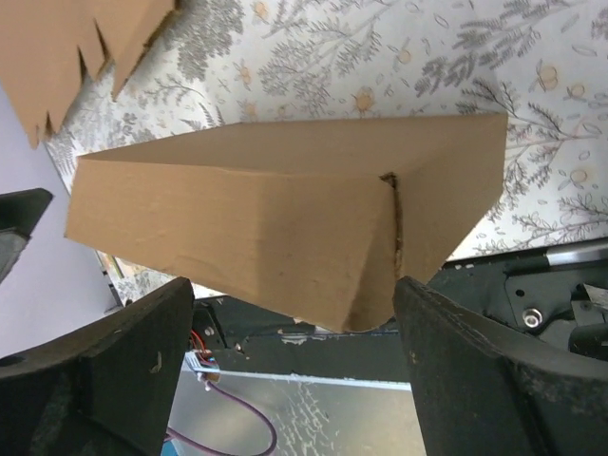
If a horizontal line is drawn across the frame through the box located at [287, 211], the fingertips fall below it.
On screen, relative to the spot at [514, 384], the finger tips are higher.
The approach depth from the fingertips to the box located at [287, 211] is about 37 mm.
